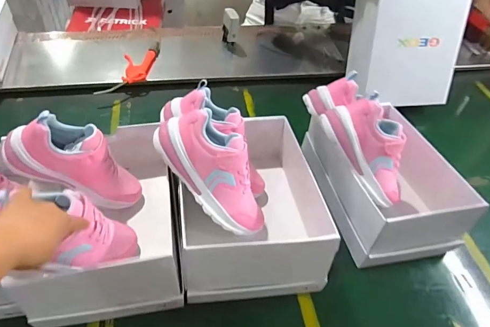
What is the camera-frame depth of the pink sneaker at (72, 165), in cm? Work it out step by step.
Edges: (1, 139), (142, 193)
Physical span parallel to the image plane ≈ 26.0 cm
Span in the image = √((142 - 1)² + (193 - 139)²) = 151 px
Focal length ≈ 350 px
Depth = focal length × physical span / span in the image = 350 × 26.0 / 151 = 60.3 cm
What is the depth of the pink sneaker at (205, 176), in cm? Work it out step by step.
Edges: (172, 117), (261, 229)
Physical span parallel to the image plane ≈ 23.8 cm
Span in the image = √((261 - 172)² + (229 - 117)²) = 143 px
Depth = focal length × physical span / span in the image = 350 × 23.8 / 143 = 58.3 cm
